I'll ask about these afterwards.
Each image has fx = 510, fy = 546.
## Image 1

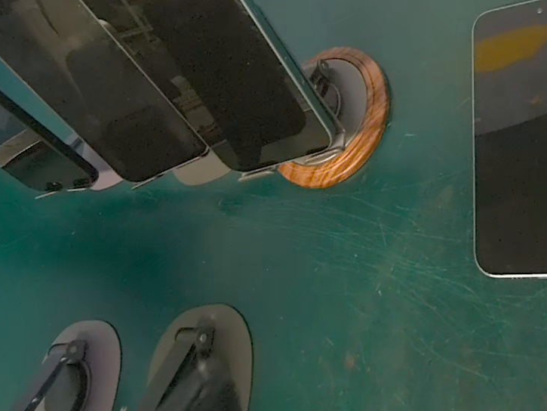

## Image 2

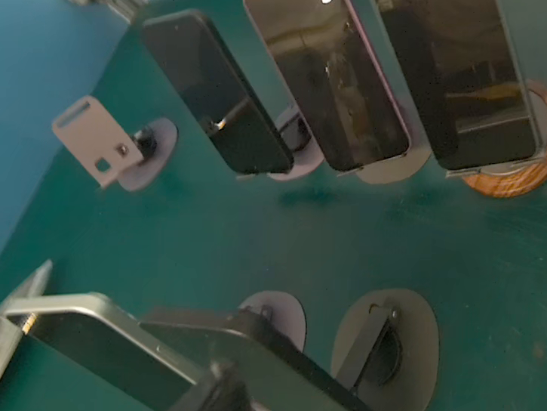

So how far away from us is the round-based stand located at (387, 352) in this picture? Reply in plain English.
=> It's 0.358 m away.
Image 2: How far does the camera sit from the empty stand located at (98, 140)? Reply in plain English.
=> 0.604 m or so.
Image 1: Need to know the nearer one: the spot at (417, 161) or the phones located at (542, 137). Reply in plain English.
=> That would be the phones located at (542, 137).
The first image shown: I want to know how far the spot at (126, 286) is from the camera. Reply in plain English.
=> It's about 0.433 m away.
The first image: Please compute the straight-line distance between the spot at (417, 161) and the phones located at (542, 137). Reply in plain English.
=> Around 0.077 m.
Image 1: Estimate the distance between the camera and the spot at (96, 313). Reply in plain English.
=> 0.444 m or so.
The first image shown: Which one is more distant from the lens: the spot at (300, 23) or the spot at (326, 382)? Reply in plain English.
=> I'd go with the spot at (300, 23).
